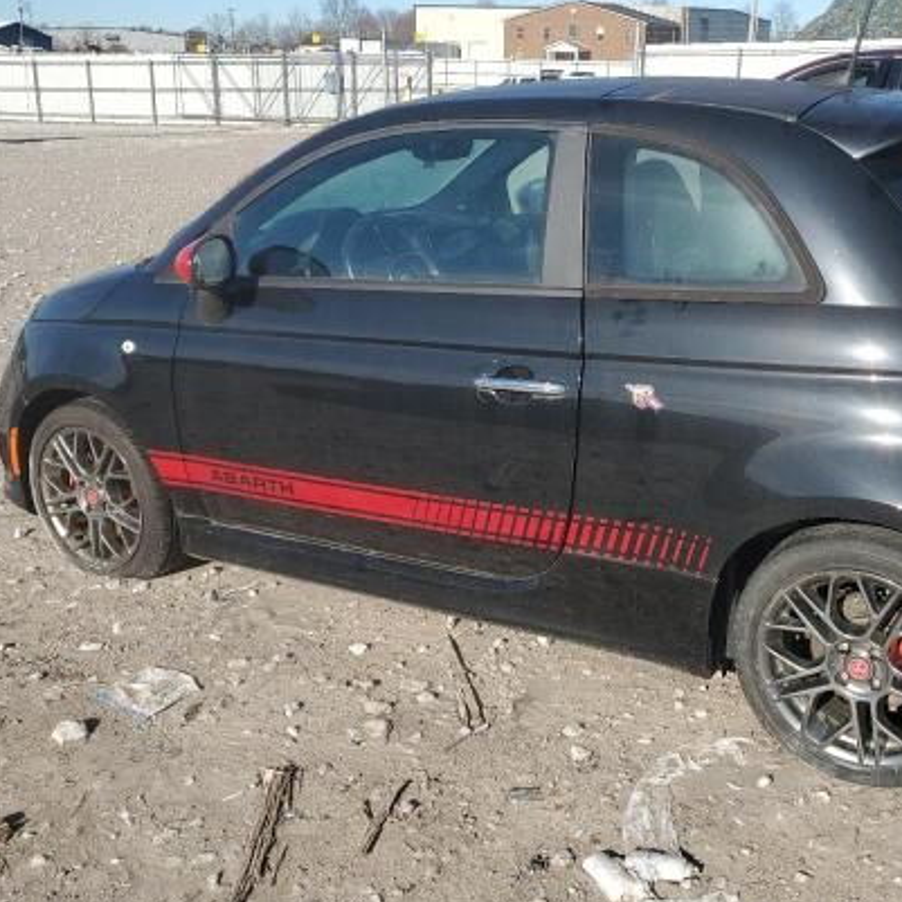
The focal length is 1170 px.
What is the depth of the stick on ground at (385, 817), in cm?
294.5
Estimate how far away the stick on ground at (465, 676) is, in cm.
346.9
